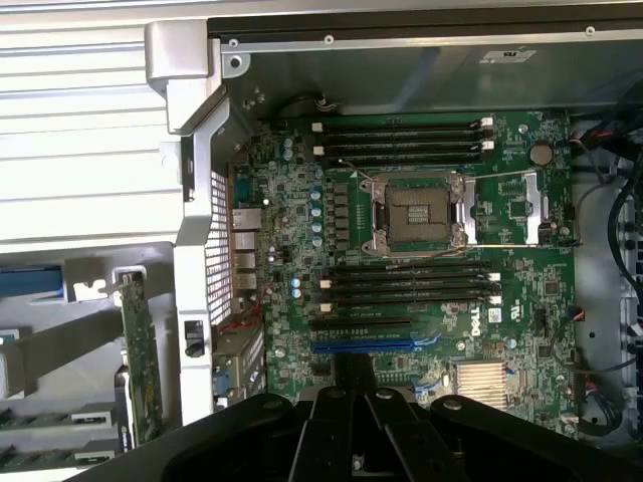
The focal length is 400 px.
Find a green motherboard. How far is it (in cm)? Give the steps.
Location: (414, 243)
Edge pixels: (256, 275), (572, 273)
Size in pixels = sqrt((572 - 256)^2 + (275 - 273)^2) = 316 px
True size: about 28.8 cm
Depth = focal length * true size / size in pixels = 400 * 28.8 / 316 = 36.5 cm
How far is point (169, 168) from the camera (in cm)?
22.3
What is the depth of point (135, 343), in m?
0.309
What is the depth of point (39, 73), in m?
0.379
